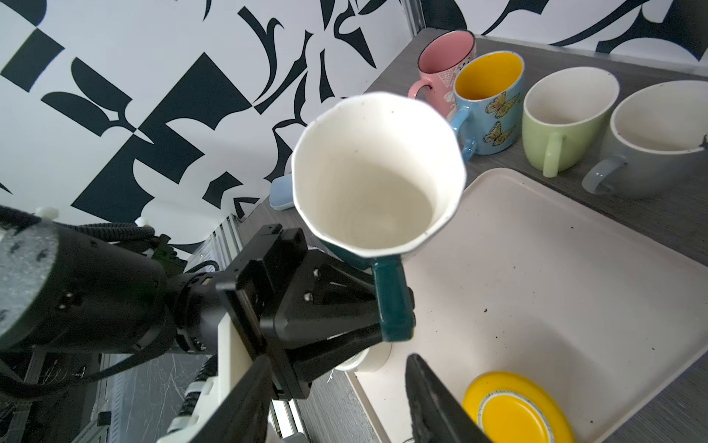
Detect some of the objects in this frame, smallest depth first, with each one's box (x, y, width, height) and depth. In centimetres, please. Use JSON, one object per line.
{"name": "yellow bowl", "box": [462, 372, 113, 71], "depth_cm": 20.9}
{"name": "beige tray", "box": [353, 169, 355, 274], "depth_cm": 32.0}
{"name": "light green mug", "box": [522, 67, 98, 111], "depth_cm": 32.8}
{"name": "blue butterfly mug", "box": [451, 51, 74, 110], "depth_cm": 39.2}
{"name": "pink mug", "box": [408, 30, 68, 91], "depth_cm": 44.3}

